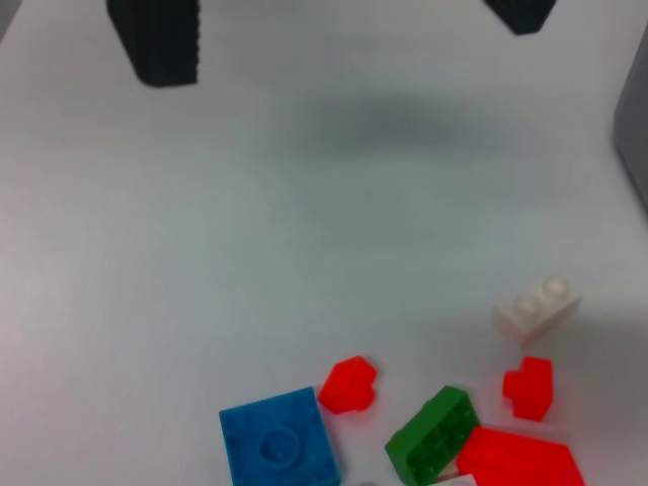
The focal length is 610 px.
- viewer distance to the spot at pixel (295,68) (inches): 14
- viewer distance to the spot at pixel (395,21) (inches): 15
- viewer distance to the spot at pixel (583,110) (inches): 13
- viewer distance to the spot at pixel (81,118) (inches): 13
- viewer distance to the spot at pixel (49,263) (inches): 10
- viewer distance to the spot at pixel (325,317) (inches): 9
